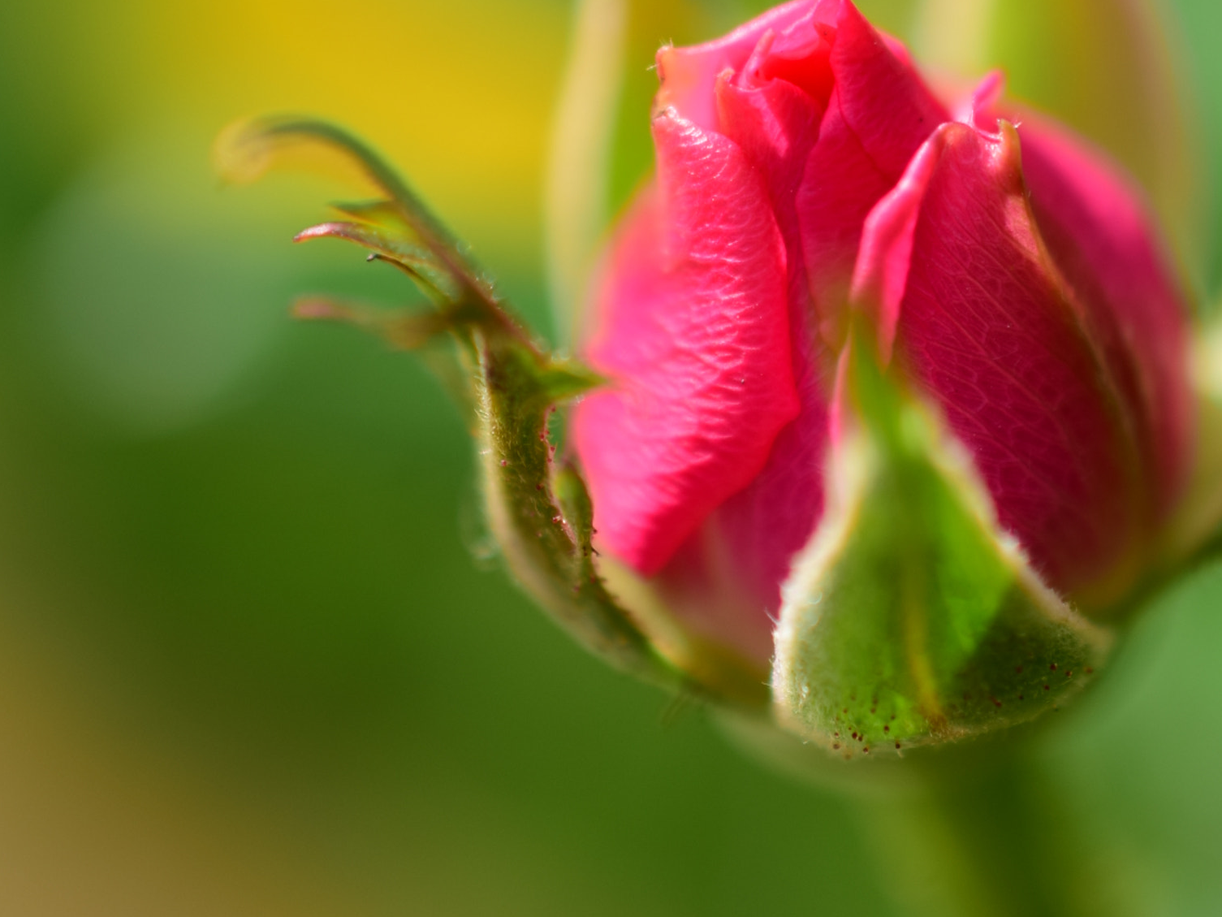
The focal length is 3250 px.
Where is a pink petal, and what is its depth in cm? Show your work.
Pixel: (1010, 354)
Edges: (920, 150), (1115, 589)
Size in pixels = sqrt((1115 - 920)^2 + (589 - 150)^2) = 480 px
Real size ≈ 1.4 cm
Distance from the camera = focal length * real size / size in pixels = 3250 * 1.4 / 480 = 9.5 cm
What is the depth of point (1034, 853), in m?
0.124
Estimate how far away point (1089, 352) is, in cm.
9.9
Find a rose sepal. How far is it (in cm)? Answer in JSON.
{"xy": [606, 6], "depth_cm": 11.4}
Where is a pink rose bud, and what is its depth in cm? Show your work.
Pixel: (930, 287)
Edges: (601, 282), (1185, 362)
Size in pixels = sqrt((1185 - 601)^2 + (362 - 282)^2) = 589 px
Real size ≈ 1.8 cm
Distance from the camera = focal length * real size / size in pixels = 3250 * 1.8 / 589 = 9.9 cm
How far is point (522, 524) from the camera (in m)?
0.097
